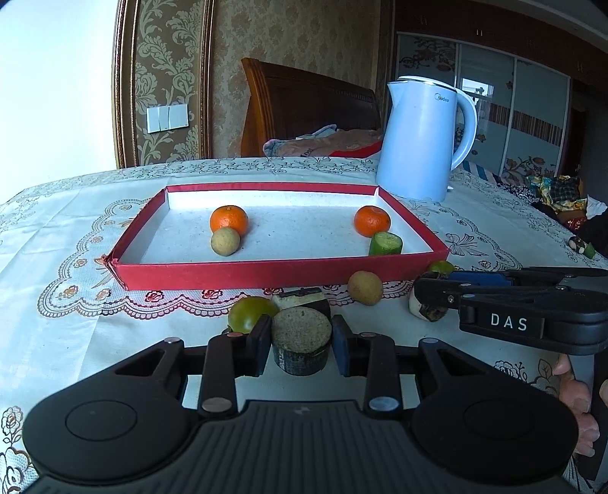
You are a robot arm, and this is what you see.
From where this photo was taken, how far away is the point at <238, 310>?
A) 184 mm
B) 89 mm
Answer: A
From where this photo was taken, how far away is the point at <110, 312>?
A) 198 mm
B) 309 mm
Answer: A
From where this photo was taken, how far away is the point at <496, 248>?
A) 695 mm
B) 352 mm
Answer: B
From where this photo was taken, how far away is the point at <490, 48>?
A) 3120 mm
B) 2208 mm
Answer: B
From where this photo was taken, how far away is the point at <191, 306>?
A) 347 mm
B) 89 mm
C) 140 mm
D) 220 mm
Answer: D
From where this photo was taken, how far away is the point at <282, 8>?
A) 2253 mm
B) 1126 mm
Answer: B
